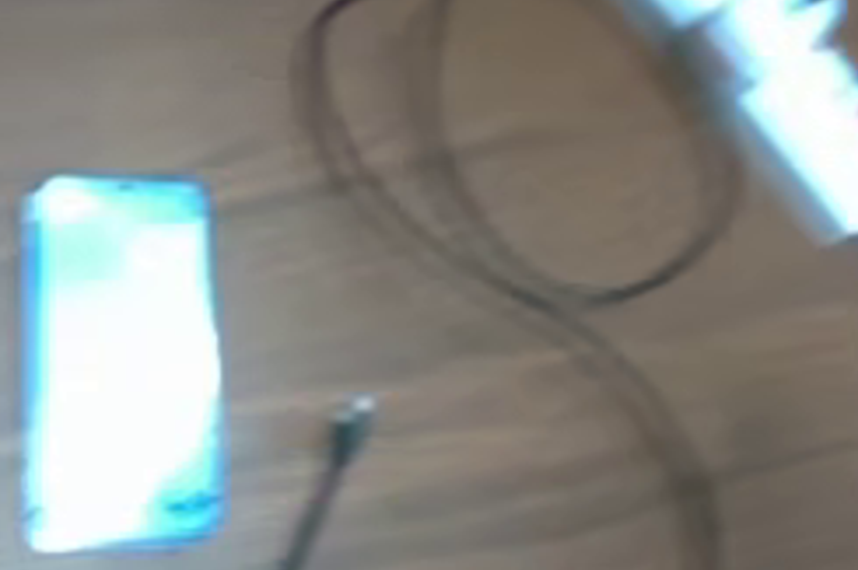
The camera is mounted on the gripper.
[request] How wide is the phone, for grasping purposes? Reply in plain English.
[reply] The estimated width of the phone is 8.2 centimeters.
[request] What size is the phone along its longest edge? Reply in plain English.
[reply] The longest measurement of the phone is around 16.0 centimeters.
